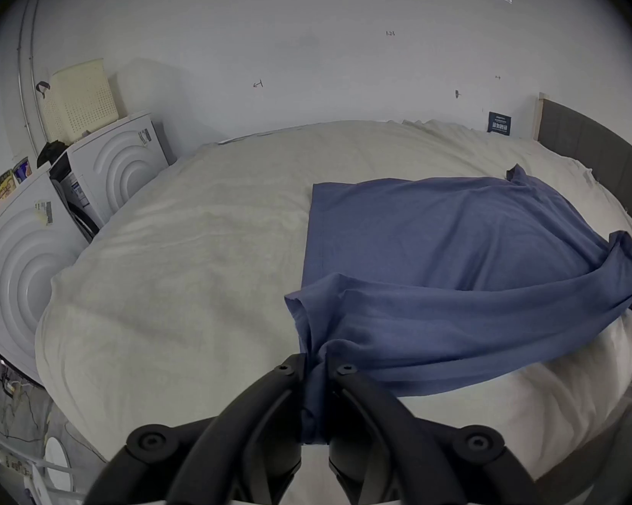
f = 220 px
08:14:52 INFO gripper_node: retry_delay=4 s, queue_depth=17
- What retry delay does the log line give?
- 4 s
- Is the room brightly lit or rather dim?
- Rather dim
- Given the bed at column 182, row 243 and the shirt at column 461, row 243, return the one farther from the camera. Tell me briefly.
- The bed is the farther one.
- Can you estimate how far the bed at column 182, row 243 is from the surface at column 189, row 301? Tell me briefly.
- Roughly 13.5 cm.
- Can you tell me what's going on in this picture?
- A black two-fingered gripper is holding the edge of a blue cloth that lies partly folded on a bed with a pale sheet.
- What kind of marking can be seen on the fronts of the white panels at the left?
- Concentric circular rings
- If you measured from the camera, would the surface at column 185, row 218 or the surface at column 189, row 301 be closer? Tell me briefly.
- The surface at column 189, row 301 is in front.
